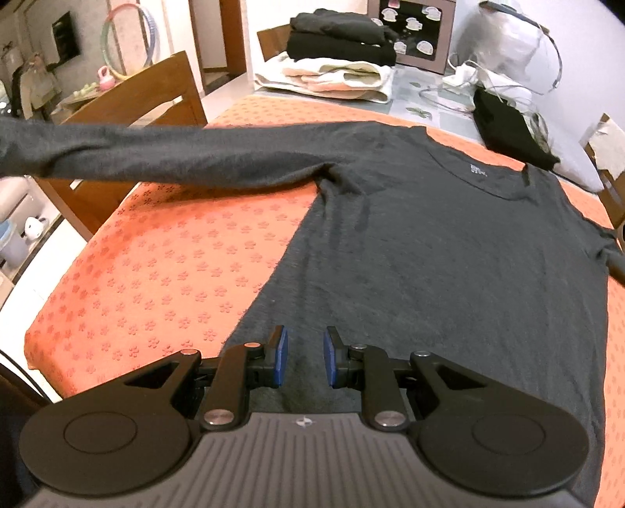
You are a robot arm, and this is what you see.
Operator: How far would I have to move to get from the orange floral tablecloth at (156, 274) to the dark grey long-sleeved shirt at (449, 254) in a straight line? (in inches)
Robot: 11.9
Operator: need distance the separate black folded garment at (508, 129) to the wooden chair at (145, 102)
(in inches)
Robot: 28.9
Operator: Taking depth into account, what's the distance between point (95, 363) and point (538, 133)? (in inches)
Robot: 32.6
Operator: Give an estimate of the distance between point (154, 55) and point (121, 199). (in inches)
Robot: 103.4
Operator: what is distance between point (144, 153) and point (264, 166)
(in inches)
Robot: 5.7
